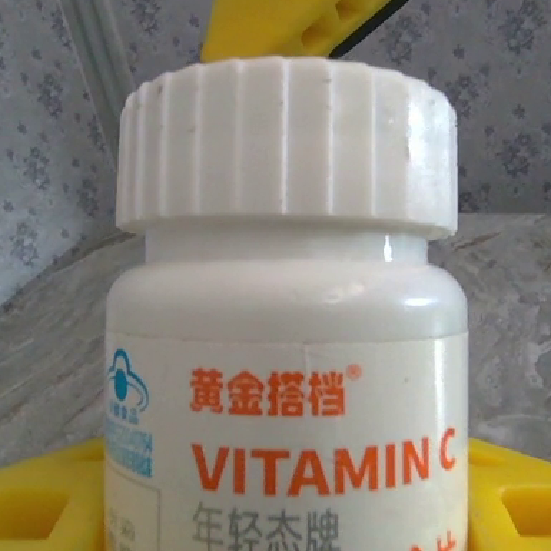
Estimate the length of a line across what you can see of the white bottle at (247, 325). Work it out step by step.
Actual span: about 3.8 cm
Opposite edges: (108, 325), (465, 325)
Apparent span = 465 - 108 = 357 px
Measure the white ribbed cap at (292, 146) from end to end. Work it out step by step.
Actual span: about 3.7 cm
Opposite edges: (120, 142), (455, 150)
Apparent span = sqrt((455 - 120)^2 + (150 - 142)^2) = 335 px
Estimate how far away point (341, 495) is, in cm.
4.9
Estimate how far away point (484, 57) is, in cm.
55.7
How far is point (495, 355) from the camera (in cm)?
38.8
